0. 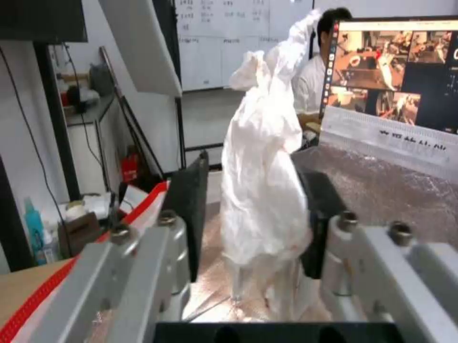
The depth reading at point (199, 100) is 2.9m.
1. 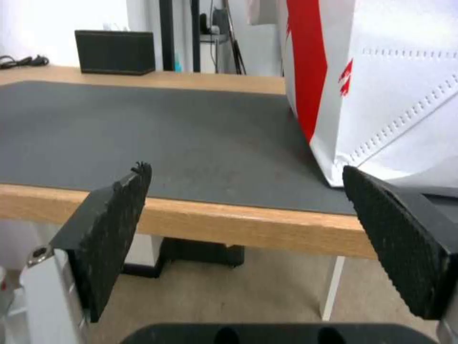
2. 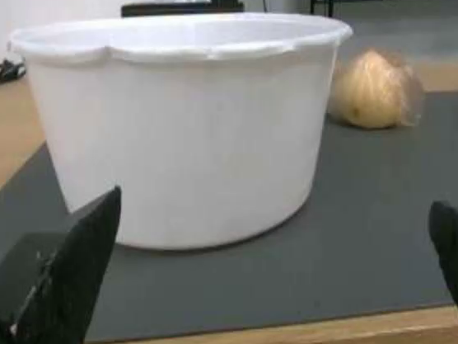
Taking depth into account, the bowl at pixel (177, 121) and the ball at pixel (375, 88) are 0.3m apart.
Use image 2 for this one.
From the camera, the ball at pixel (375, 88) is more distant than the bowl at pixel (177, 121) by 0.2m.
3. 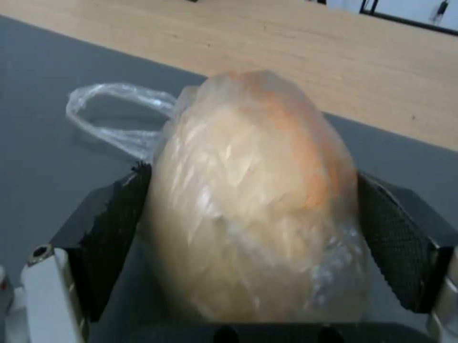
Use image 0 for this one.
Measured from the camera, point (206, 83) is 2.6m away.
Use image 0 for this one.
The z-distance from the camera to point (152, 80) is 1.6m.
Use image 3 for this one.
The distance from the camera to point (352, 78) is 0.2m.
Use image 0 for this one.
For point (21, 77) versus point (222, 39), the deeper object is point (222, 39).
